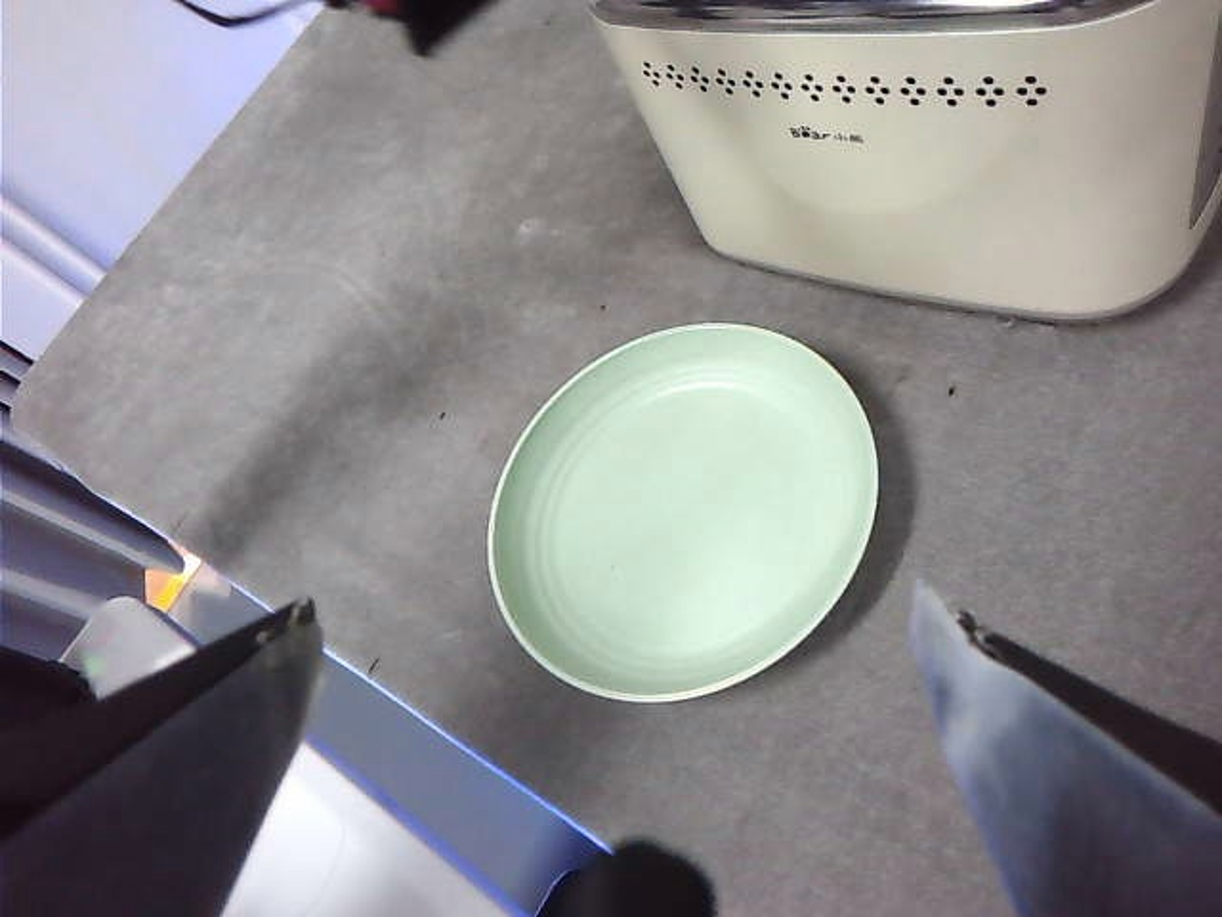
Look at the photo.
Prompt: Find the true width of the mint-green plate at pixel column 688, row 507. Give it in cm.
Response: 19.6 centimetres

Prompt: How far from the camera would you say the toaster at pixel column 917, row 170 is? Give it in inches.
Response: 13.4 inches

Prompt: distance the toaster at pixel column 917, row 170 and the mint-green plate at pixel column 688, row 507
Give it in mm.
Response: 184 millimetres

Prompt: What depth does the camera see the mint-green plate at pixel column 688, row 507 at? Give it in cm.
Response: 42.9 centimetres

